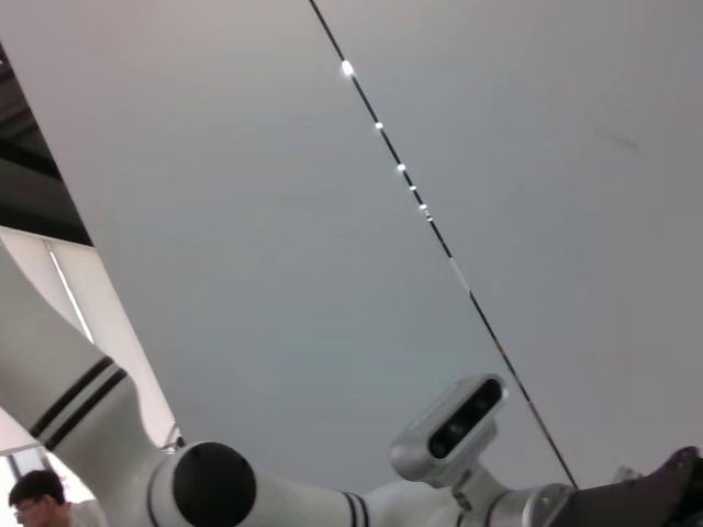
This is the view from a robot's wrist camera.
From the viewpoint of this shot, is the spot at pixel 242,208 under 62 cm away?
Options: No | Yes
No
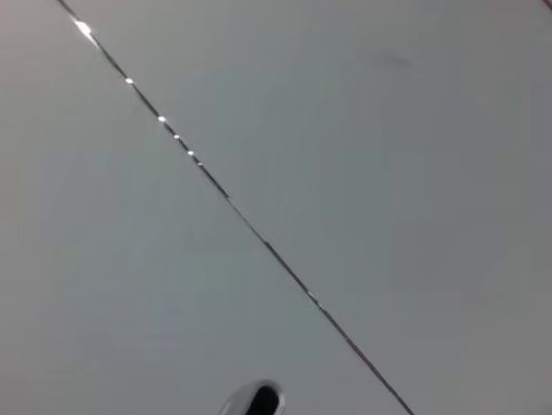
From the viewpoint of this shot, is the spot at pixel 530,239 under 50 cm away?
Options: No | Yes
No
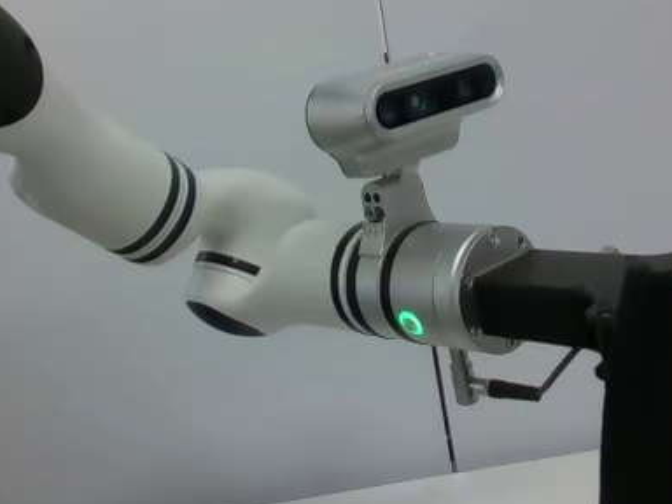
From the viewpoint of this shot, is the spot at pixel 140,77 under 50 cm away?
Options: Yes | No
No
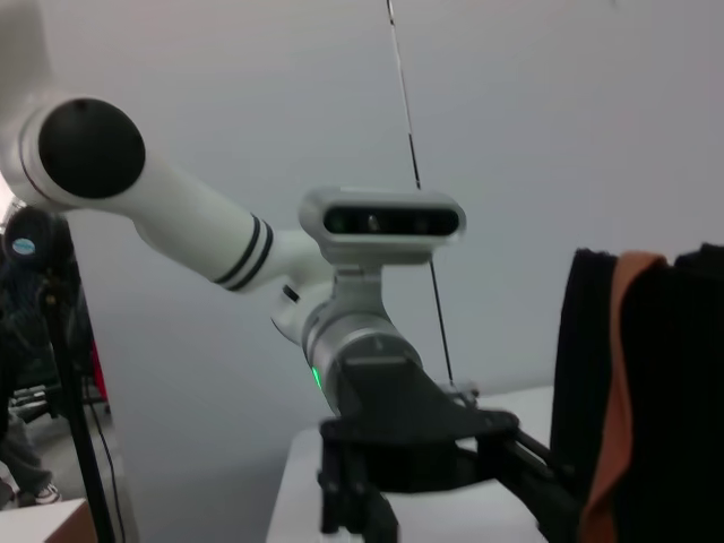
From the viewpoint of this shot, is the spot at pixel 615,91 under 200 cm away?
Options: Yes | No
Yes
